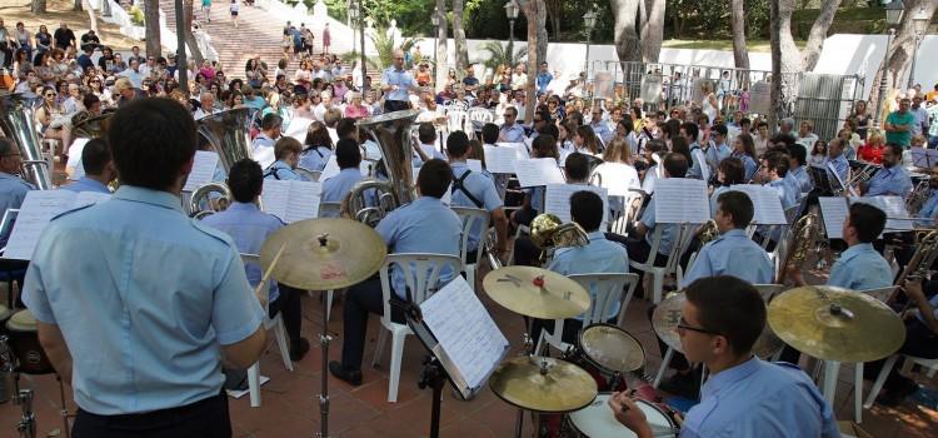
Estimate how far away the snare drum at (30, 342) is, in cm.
312.3
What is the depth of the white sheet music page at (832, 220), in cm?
532.0
